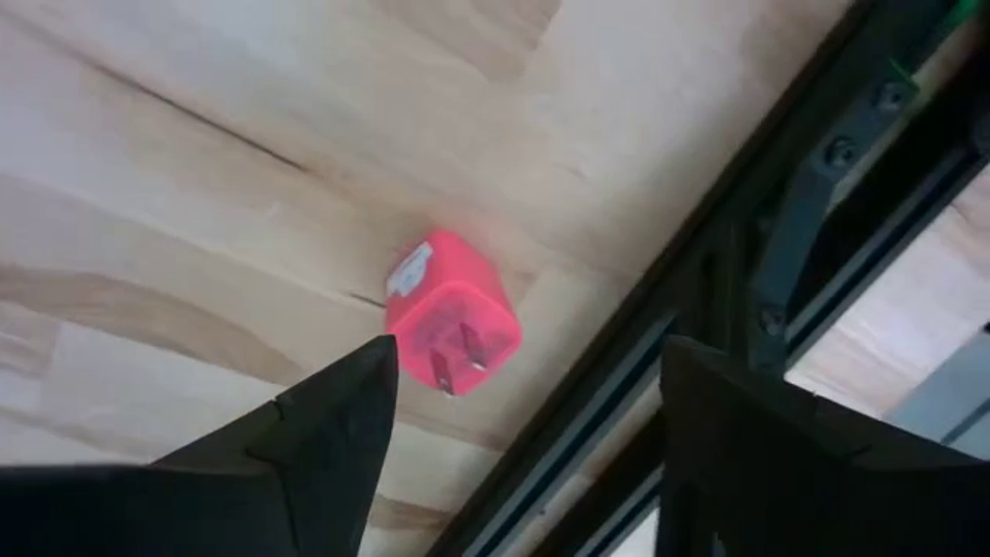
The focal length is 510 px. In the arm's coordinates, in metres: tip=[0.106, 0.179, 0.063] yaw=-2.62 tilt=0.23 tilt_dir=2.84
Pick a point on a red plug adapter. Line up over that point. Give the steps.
Red plug adapter: at (452, 324)
Where the gripper would land: (486, 213)
Offset right in the image ≈ -0.016 m
Offset up in the image ≈ -0.016 m
Image right, in the arm's axes = (cos(yaw), sin(yaw)) = (cos(-2.62), sin(-2.62)) = (-0.867, -0.498)
Image up, in the arm's axes = (-sin(yaw), cos(yaw)) = (0.498, -0.867)
Move = offset right × image right + offset up × image up = -0.016 × (-0.867, -0.498) + (-0.016) × (0.498, -0.867) = (0.006, 0.022) m
Target = tip + move = (0.106, 0.179) + (0.006, 0.022) = (0.112, 0.201) m
Distance to move = √(0.006² + 0.022²) = 0.023 m
Lined up to begin with (within 0.02 m)? 0.023 ≥ 0.02, so no
